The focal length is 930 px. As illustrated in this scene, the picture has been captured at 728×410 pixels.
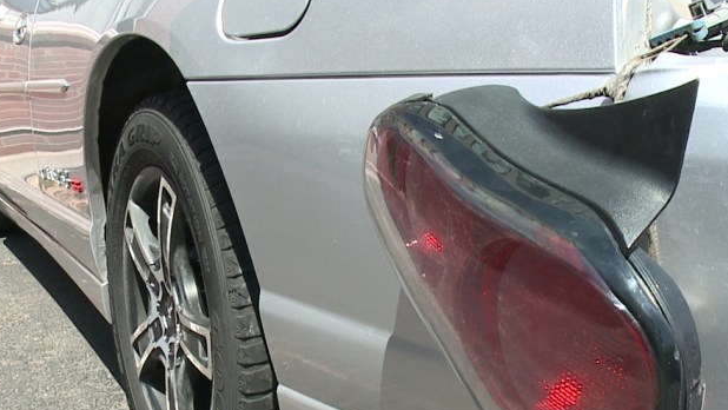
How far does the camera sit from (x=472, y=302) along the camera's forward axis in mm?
1015

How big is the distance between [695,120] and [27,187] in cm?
287

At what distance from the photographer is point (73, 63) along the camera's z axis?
96.9 inches

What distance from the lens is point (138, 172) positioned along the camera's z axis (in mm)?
2146

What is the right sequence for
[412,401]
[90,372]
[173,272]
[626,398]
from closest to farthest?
[626,398] < [412,401] < [173,272] < [90,372]

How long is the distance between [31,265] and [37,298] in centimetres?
64

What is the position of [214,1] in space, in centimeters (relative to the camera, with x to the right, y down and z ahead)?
(-28, -38, 176)

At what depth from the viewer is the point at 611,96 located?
1081 mm

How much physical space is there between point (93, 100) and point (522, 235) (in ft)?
5.64

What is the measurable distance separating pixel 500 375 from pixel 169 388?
1324 millimetres

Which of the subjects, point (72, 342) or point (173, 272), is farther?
point (72, 342)

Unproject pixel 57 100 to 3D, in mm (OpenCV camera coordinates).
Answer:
(-864, -293, 2659)

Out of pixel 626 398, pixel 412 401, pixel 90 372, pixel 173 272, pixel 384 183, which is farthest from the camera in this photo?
pixel 90 372

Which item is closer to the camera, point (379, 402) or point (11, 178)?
point (379, 402)

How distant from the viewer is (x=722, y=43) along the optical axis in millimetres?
1180

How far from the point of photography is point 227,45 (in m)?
1.70

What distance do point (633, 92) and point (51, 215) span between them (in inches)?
95.3

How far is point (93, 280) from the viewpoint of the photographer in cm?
266

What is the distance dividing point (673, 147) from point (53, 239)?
108 inches

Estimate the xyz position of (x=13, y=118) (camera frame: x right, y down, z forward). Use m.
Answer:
(-1.25, -0.31, 3.37)

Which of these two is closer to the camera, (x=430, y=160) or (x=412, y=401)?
(x=430, y=160)

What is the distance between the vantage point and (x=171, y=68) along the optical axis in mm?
2131

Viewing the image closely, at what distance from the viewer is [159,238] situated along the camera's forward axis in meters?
2.10
